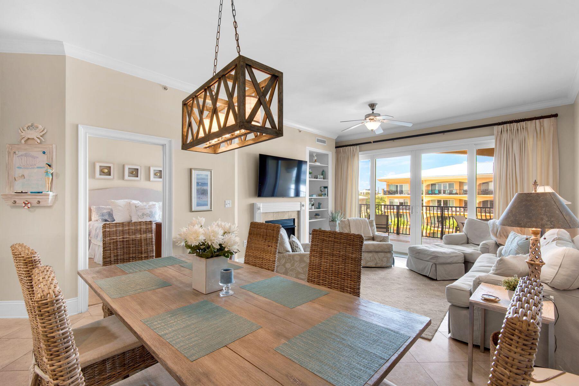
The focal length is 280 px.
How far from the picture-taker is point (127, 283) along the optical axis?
1.77 meters

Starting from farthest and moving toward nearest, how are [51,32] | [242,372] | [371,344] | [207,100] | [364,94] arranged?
[364,94] → [51,32] → [207,100] → [371,344] → [242,372]

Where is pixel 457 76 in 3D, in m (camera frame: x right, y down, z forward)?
(2.08, -1.44, 3.45)

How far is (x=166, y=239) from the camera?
3.58m

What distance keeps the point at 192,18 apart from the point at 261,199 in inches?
125

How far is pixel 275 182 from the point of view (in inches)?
205

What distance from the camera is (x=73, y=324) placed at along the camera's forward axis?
2.66 m

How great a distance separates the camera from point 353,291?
69.0 inches

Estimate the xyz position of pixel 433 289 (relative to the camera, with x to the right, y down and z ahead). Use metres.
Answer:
(1.89, 1.28, 3.67)

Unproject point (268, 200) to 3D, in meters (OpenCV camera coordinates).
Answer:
(-0.40, 0.14, 5.23)

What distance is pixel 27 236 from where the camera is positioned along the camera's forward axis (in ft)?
8.98

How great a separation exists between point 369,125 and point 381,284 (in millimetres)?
2356

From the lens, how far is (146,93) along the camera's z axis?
3.38 meters

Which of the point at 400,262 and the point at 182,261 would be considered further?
the point at 400,262

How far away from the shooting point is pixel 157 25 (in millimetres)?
2455

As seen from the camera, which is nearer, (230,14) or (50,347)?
(50,347)

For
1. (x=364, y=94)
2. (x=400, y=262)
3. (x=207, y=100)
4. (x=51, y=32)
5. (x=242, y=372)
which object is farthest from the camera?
(x=400, y=262)

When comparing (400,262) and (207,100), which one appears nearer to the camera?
(207,100)

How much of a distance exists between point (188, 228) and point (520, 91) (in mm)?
4740

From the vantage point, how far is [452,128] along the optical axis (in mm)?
5254

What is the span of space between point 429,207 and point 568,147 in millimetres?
2230

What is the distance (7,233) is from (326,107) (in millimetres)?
4314

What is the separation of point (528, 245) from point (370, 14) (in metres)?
2.80
